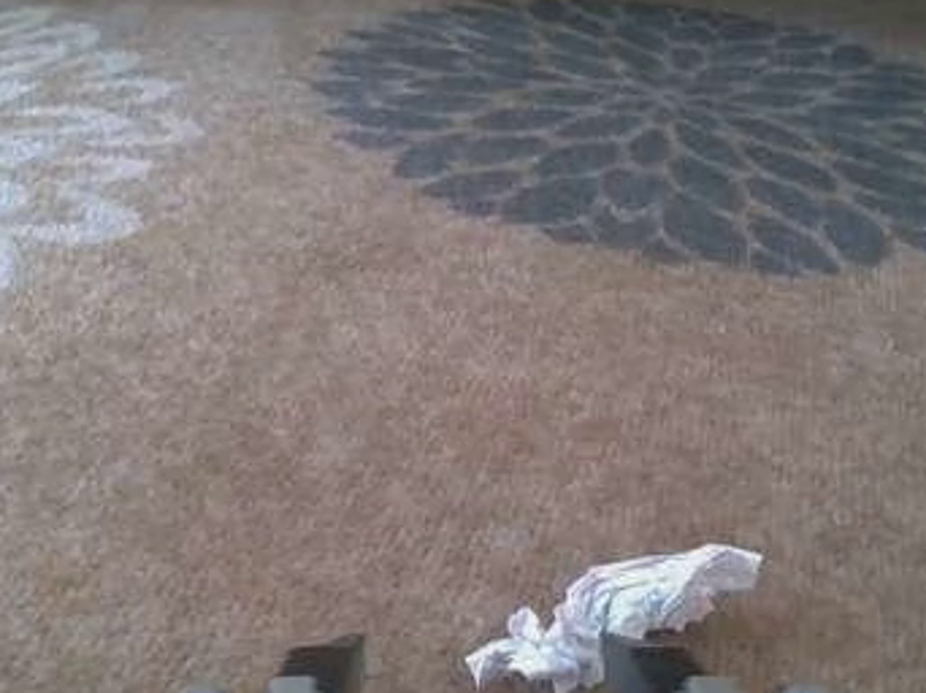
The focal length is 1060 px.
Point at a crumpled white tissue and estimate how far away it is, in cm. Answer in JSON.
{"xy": [615, 607], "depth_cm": 25.2}
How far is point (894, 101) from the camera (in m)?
0.584
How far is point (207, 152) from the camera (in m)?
0.472
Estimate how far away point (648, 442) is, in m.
0.327
